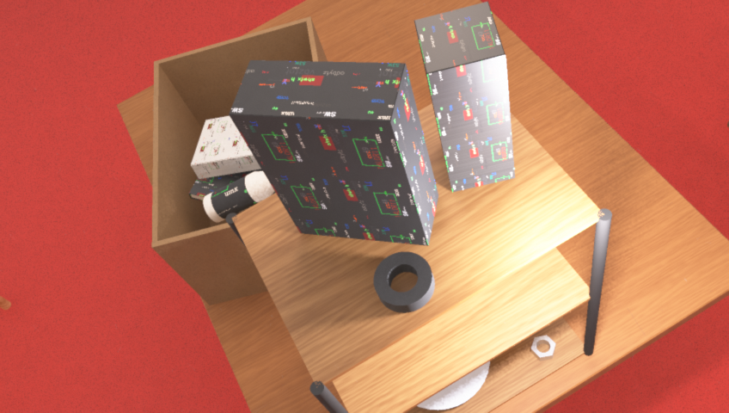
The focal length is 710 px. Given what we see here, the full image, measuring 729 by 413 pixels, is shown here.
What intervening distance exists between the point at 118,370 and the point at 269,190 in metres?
1.128

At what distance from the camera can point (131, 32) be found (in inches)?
107.92

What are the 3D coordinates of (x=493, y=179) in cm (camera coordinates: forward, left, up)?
(78.3, -14.2, 3.0)

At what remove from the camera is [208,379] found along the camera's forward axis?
1908 mm

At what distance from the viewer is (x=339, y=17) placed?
1579 mm

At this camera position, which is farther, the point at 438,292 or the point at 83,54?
the point at 83,54

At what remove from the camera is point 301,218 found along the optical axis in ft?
2.553

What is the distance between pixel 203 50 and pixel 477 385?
2.467 feet

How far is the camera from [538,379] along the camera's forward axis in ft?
3.501

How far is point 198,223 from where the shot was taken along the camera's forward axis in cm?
129.1

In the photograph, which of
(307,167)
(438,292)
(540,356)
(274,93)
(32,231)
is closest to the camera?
(274,93)

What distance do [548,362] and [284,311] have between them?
1.624 ft

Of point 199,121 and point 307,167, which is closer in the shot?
point 307,167

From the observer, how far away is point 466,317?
929 millimetres

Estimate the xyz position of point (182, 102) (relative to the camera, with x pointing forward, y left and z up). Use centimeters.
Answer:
(137.9, 35.2, 20.0)

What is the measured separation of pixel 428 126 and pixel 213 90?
25.80 inches

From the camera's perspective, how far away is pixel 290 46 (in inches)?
51.79
